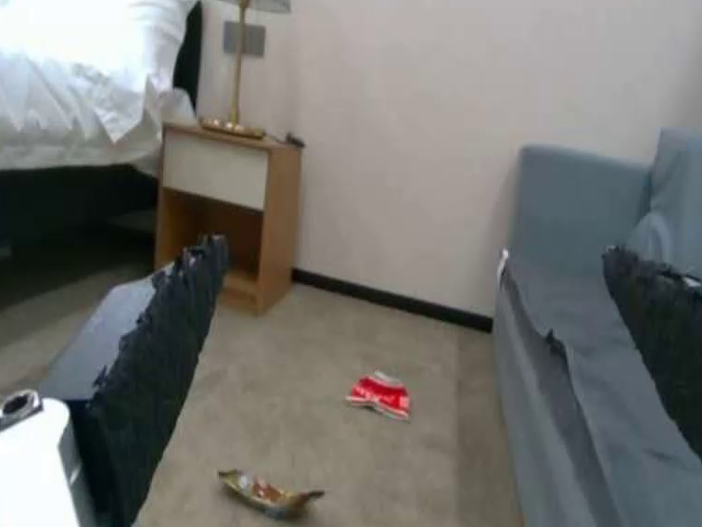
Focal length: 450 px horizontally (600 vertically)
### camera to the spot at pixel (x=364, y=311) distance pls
180 centimeters

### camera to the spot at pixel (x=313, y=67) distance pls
183 centimeters

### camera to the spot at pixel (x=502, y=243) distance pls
176 centimeters

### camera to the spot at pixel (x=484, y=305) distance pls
181 centimeters

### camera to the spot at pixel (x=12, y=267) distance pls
160 centimeters

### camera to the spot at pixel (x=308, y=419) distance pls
111 centimeters

